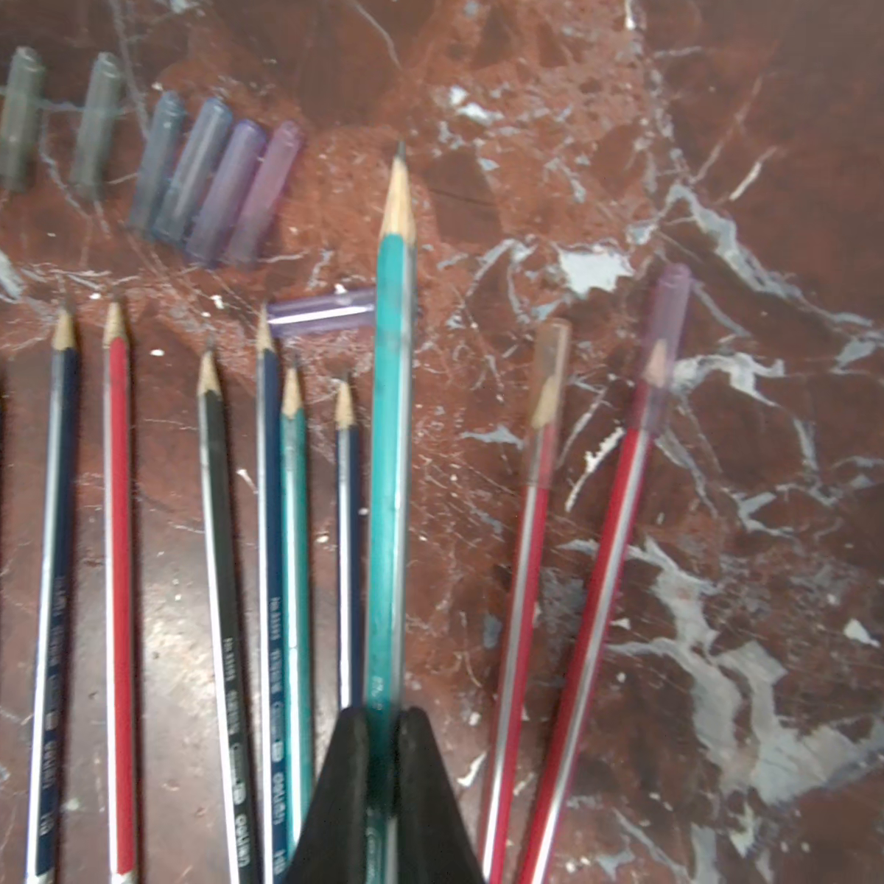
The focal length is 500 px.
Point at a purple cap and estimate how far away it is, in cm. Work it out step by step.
Pixel: (258, 210)
Edges: (236, 265), (292, 122)
Size in the image = √((292 - 236)² + (265 - 122)²) = 154 px
Actual size ≈ 4.8 cm
Distance from the camera = focal length · actual size / size in the image = 500 · 4.8 / 154 = 15.6 cm
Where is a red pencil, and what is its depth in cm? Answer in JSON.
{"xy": [671, 292], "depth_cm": 14.6}
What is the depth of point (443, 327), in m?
0.157
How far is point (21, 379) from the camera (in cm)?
17.1
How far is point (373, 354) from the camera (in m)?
0.159
